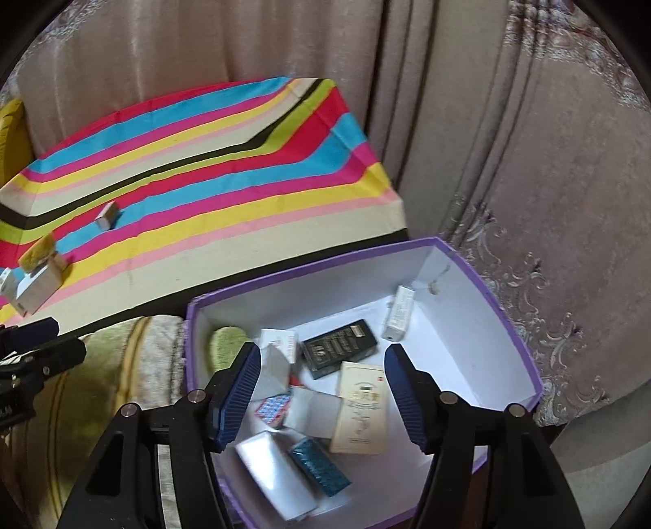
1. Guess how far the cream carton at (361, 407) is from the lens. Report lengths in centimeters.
It's about 22.0 centimeters away.
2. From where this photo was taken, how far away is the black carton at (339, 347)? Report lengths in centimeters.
The depth is 27.3 centimeters.
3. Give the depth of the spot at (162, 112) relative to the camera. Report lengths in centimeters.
I'd say 44.7 centimeters.
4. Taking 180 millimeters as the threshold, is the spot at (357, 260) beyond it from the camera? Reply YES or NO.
YES.
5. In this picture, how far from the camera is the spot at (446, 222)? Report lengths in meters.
Depth: 0.932 meters.
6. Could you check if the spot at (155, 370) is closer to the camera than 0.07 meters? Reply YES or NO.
NO.
